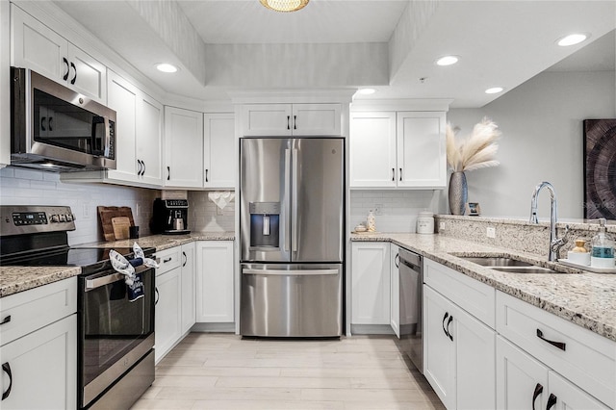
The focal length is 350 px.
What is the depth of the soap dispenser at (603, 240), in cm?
151.9
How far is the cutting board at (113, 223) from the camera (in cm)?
274.7
